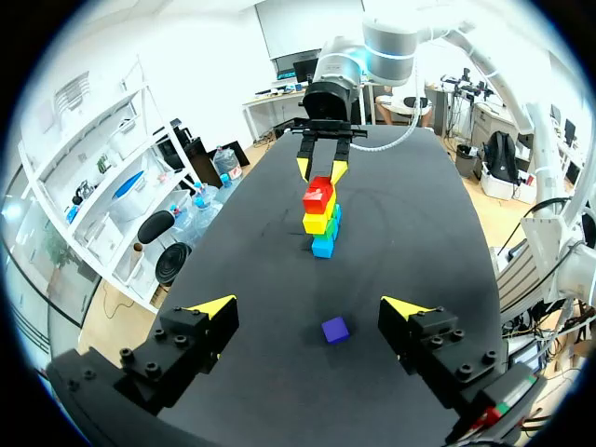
What distance is the spot at pixel (302, 111) from the camera at (centimetres)? 296.9 cm
From the camera, how far is the spot at pixel (290, 233) (centimetres)? 41.7 cm
Give me the depth of the spot at pixel (196, 332). Use centimetres. 6.1 cm
what is distance of the spot at pixel (329, 193) to the camera
Use centimetres. 32.2 cm
Tell me the distance from the viewpoint to the spot at pixel (460, 130). Use centimetres. 194.2 cm
